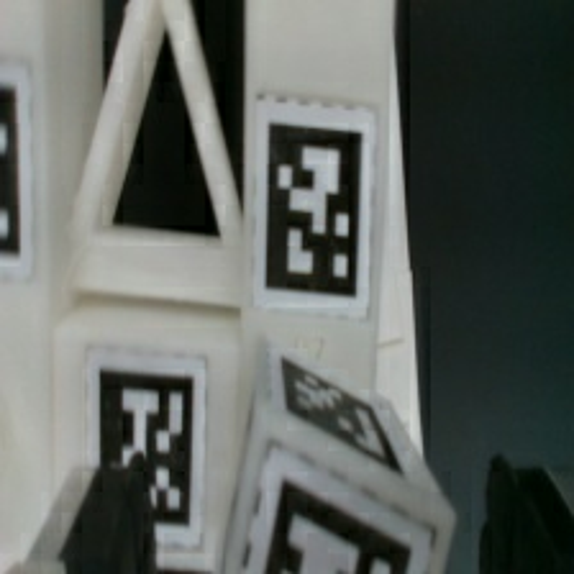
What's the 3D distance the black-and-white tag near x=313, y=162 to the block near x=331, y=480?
4.1 cm

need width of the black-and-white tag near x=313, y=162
2.4 cm

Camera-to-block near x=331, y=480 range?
5.9 cm

